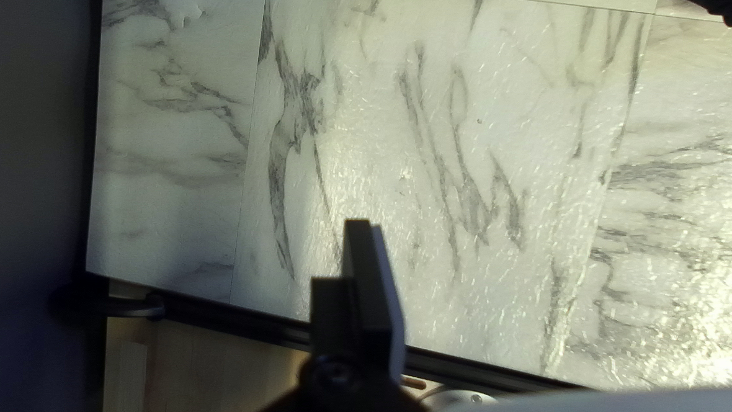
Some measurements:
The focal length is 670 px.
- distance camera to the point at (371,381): 10.0cm.
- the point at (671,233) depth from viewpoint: 57.0cm.
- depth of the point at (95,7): 61.3cm.
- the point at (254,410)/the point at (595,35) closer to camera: The point at (595,35).
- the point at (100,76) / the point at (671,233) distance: 51.8cm.
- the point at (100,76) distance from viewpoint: 62.1cm.
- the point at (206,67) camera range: 60.4cm.
